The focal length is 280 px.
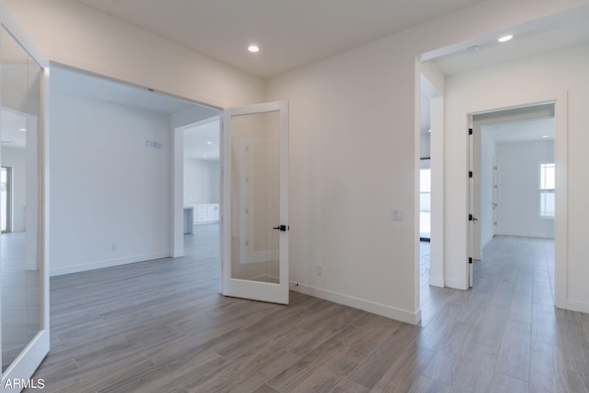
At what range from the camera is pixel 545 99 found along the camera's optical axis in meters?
3.43

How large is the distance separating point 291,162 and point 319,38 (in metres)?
1.61

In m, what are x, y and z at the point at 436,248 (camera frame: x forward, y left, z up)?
(4.24, -2.10, -0.77)

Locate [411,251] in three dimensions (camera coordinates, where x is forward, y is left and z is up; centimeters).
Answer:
(300, -123, -57)

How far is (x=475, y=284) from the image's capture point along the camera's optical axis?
4.33 m

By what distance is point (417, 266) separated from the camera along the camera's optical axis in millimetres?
3050

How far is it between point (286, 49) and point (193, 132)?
4.98 metres

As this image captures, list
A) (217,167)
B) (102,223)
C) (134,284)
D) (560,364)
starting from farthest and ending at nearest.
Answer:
(217,167)
(102,223)
(134,284)
(560,364)

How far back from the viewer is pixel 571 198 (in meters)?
3.33

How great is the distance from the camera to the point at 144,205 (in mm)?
5759

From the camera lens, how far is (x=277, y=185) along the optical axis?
3718mm

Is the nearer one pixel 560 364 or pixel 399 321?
pixel 560 364

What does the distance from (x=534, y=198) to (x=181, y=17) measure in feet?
35.3

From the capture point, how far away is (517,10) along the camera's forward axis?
2364mm

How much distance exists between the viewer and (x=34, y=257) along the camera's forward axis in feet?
7.42

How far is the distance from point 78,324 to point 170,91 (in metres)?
2.68

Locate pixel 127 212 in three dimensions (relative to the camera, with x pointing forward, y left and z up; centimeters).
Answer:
(551, 326, -32)

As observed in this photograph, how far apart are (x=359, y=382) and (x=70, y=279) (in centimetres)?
466

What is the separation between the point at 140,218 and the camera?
5.69 m

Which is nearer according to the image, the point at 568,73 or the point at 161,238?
the point at 568,73

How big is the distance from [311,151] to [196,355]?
266 cm

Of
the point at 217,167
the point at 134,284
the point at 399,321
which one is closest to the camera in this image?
the point at 399,321

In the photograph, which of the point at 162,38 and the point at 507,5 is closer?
the point at 507,5
